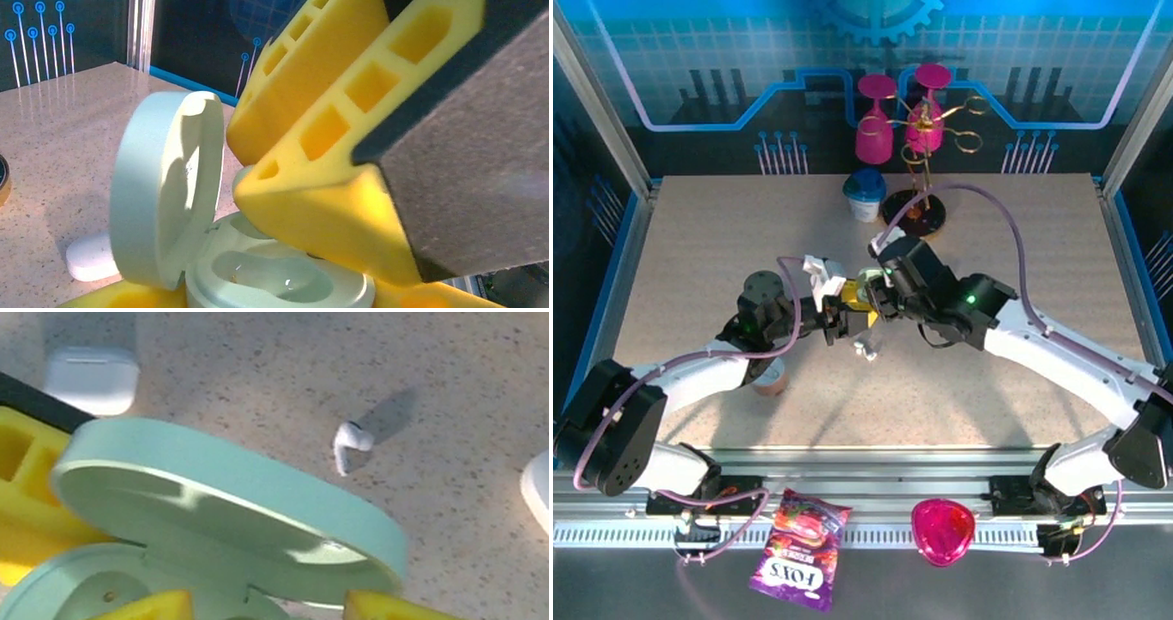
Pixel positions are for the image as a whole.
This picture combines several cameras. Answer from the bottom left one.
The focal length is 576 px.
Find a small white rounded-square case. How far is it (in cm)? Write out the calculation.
Position in the image: (91, 378)
Endpoints: (45, 381), (137, 381)
Size in pixels = 137 − 45 = 92 px
Actual size ≈ 5.7 cm
Depth = focal length × actual size / size in pixels = 576 × 5.7 / 92 = 35.7 cm
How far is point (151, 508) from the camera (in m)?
0.103
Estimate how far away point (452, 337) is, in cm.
37.7
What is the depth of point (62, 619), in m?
0.094
